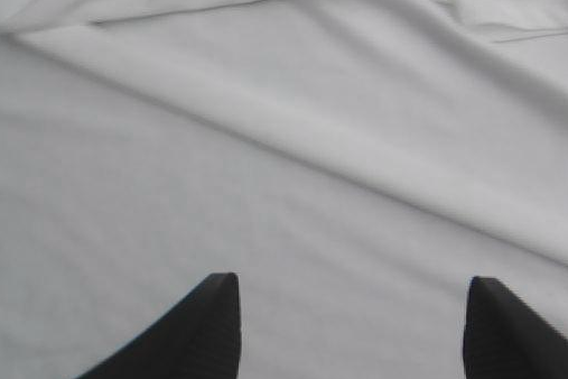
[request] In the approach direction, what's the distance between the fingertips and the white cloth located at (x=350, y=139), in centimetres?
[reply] 20.5 cm
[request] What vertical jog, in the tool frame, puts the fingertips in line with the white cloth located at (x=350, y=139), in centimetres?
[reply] Down 2.5 cm
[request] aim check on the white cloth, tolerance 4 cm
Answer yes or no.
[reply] Yes
